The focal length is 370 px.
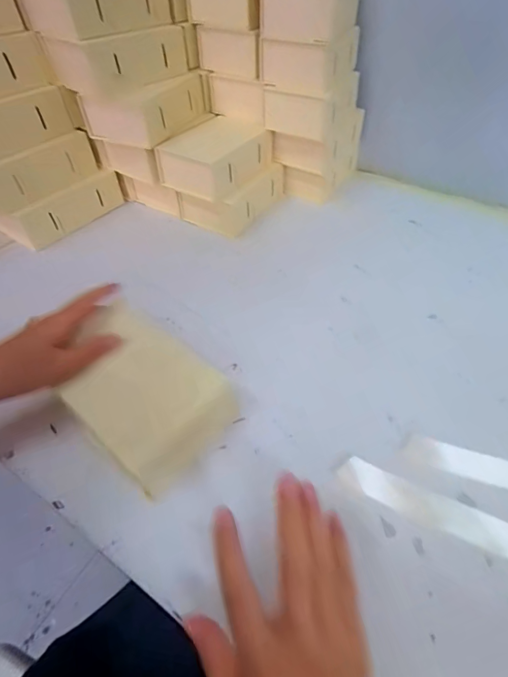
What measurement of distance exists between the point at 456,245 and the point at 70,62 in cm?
59.0

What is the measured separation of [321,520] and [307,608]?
0.134ft

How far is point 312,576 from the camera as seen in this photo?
0.222 m

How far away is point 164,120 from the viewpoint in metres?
0.475

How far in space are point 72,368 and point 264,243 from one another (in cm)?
30.2

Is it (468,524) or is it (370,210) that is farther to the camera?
(370,210)

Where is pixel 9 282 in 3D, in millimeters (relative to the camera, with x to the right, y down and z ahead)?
(-326, -83, 515)

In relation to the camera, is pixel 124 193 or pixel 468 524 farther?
pixel 124 193

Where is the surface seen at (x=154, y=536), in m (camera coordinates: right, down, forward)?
(-0.075, 0.147, 0.322)

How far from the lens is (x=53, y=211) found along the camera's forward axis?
520 mm

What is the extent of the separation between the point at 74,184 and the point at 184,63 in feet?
0.797

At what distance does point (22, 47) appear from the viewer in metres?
0.432

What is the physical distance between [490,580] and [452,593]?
0.030 metres

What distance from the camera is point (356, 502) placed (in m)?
0.319

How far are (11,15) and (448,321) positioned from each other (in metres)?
0.655

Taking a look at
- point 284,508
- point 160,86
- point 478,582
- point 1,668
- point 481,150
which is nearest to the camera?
point 284,508

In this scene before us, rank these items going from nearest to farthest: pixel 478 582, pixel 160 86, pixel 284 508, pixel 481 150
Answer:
pixel 284 508
pixel 478 582
pixel 160 86
pixel 481 150

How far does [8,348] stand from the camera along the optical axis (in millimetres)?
318

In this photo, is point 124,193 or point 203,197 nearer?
point 203,197

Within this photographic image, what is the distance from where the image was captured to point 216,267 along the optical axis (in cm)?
52.4

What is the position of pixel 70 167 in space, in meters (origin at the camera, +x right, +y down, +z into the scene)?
(-0.261, -0.251, 0.514)

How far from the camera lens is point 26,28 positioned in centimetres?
43.4

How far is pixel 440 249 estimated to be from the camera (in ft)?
1.684
